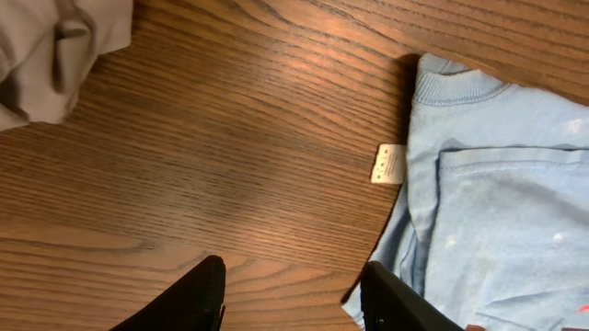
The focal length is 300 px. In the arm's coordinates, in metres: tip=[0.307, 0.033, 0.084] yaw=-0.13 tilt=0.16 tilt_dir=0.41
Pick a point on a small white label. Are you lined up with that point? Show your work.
Small white label: at (387, 170)
Spot straight below the gripper: (273, 165)
Gap right in the picture ≈ 0.073 m
Gap up in the picture ≈ -0.006 m
Picture right, in the arm's axes = (cos(yaw), sin(yaw)) = (cos(-0.13), sin(-0.13)) = (0.992, -0.130)
Picture up, in the arm's axes = (-sin(yaw), cos(yaw)) = (0.130, 0.992)
Move = gap right × picture right + gap up × picture up = 0.073 × (0.992, -0.130) + (-0.006) × (0.130, 0.992) = (0.072, -0.015) m
Goal = tip + move = (0.307, 0.033) + (0.072, -0.015) = (0.379, 0.018) m
Distance to move = √(0.072² + (-0.015)²) = 0.074 m
Lined up (within 0.02 m)? 0.074 ≥ 0.02, so no
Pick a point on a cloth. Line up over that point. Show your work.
Cloth: at (488, 249)
Spot straight below the gripper: (273, 165)
Gap right in the picture ≈ 0.146 m
Gap up in the picture ≈ -0.060 m
Picture right, in the arm's axes = (cos(yaw), sin(yaw)) = (cos(-0.13), sin(-0.13)) = (0.992, -0.130)
Picture up, in the arm's axes = (-sin(yaw), cos(yaw)) = (0.130, 0.992)
Move = gap right × picture right + gap up × picture up = 0.146 × (0.992, -0.130) + (-0.060) × (0.130, 0.992) = (0.137, -0.079) m
Goal = tip + move = (0.307, 0.033) + (0.137, -0.079) = (0.444, -0.046) m
Distance to move = √(0.137² + (-0.079)²) = 0.158 m
Lined up before the move (within 0.02 m)? 0.158 ≥ 0.02, so no
